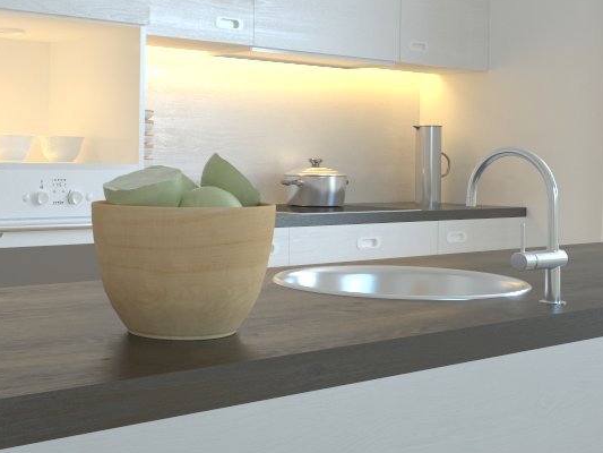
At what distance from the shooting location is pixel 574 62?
4.24 m

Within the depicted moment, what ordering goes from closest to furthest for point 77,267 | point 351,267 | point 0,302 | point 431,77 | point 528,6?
point 0,302, point 351,267, point 77,267, point 528,6, point 431,77

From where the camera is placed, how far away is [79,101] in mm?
3283

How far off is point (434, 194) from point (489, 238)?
390 millimetres

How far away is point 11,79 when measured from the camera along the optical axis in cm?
333

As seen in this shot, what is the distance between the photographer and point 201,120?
3921mm

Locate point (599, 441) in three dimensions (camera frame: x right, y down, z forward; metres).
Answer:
(0.39, 0.28, 1.41)

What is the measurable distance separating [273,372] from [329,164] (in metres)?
3.47

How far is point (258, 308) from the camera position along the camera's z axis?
4.27 feet

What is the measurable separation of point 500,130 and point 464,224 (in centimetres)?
60

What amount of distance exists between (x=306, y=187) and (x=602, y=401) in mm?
2673

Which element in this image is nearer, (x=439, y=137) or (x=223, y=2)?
(x=223, y=2)

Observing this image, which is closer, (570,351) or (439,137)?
(570,351)

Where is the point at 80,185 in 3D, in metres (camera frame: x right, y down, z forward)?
(-0.65, -0.12, 2.91)

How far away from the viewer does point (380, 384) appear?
110 centimetres

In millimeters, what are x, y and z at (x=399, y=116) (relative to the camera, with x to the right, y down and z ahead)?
(461, -520, 4738)

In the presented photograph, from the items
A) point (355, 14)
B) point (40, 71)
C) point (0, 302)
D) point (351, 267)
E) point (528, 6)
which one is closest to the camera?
point (0, 302)

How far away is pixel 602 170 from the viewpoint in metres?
4.18

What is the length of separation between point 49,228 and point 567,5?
2509 millimetres

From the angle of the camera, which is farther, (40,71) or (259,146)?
(259,146)

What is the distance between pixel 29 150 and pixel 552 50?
2.34 m

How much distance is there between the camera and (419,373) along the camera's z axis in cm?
114

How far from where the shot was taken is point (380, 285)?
181cm
